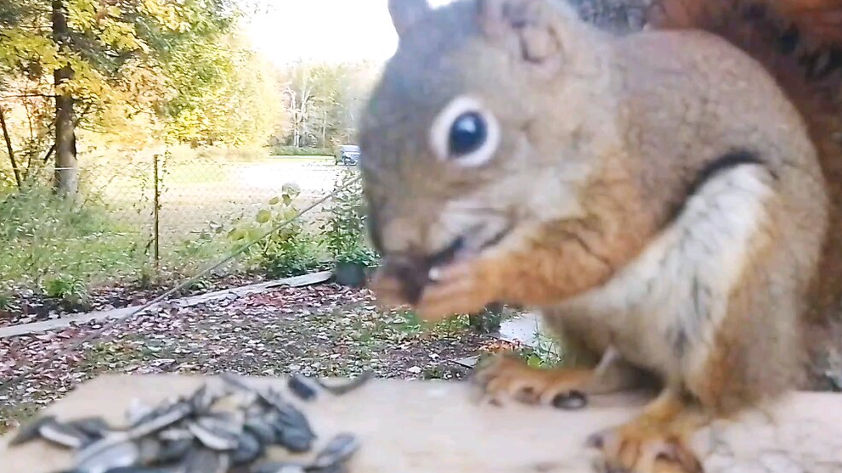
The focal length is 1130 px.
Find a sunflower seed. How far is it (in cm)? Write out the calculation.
Position in the image: (107, 454)
Opposite edges: (74, 464), (138, 446)
Size in pixels = √((138 - 74)² + (464 - 446)²) = 66 px
True size ≈ 1.3 cm
Distance from the camera = focal length × true size / size in pixels = 1130 × 1.3 / 66 = 22.3 cm
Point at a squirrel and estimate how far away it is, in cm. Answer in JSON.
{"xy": [633, 174], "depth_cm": 21.7}
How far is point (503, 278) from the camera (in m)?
0.210
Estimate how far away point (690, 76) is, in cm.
22.4
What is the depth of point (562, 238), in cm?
21.3
